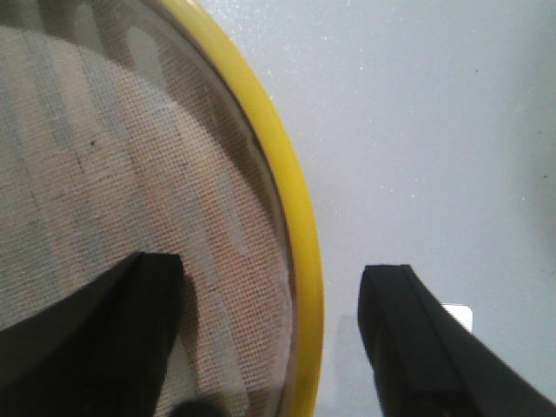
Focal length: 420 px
From point <360, 115>, how far is point <393, 362>, in centimetres? Tell me briefly.
About 11.2 centimeters, straight-line.
Which of these is closer to the viewer: point <442, 322> or point <360, 115>? Tell me briefly.
Point <442, 322>, I think.
Which is farther from the spot the photo was taken from, point <393, 362> or point <413, 60>? Answer in a sentence.
My answer is point <413, 60>.
quick q: point <168, 298> under 20 centimeters from the cam? Write 1 for yes and 0 for no.
1
Please report the distance between the lens and point <157, 347>. Use centimetres. Answer in a sentence.
It's 8.6 centimeters away.
Report the depth value at point <61, 138>. Use centimetres. Tell me briefly.
Around 13.4 centimeters.
